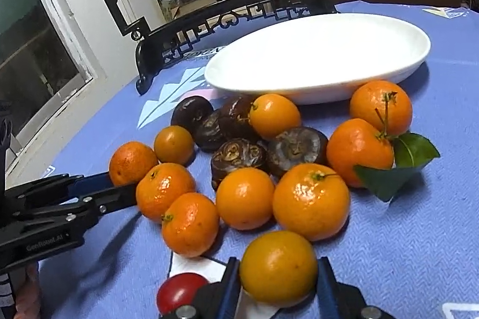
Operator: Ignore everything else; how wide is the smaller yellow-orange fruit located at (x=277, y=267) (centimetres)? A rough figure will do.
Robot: 3
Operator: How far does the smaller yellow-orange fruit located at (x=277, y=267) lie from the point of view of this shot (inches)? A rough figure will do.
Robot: 4
